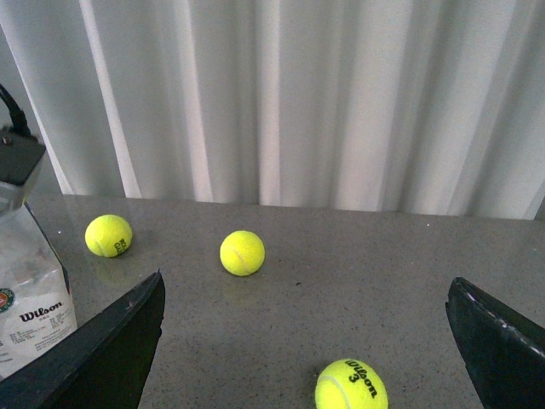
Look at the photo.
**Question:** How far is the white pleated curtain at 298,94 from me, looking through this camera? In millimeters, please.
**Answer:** 595 millimeters

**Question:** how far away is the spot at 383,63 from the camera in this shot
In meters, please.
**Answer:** 0.558 meters

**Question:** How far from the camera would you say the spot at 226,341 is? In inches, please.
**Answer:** 16.5 inches

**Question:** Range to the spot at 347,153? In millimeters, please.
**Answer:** 656 millimeters

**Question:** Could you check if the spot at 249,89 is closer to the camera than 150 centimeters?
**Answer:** yes

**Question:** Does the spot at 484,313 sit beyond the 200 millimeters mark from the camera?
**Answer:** no

